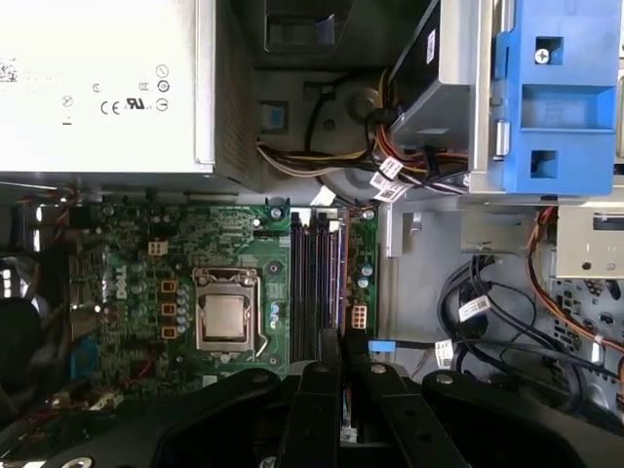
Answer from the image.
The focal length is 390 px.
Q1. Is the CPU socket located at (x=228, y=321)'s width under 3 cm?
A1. no

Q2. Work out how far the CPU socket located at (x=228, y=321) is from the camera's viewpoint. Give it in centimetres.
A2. 30.3 cm

